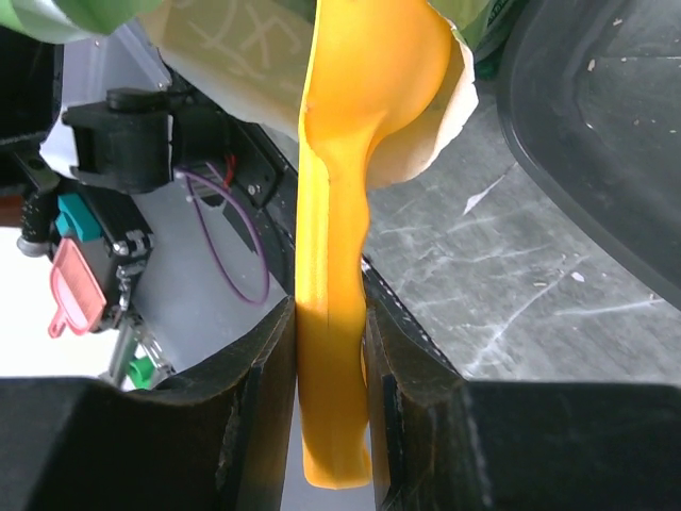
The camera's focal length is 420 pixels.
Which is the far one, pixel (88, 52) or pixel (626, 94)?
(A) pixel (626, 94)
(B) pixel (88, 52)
(B)
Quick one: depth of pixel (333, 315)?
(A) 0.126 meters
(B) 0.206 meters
(A)
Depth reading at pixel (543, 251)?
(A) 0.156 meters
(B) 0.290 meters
(B)
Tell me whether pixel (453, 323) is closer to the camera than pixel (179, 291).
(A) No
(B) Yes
(B)
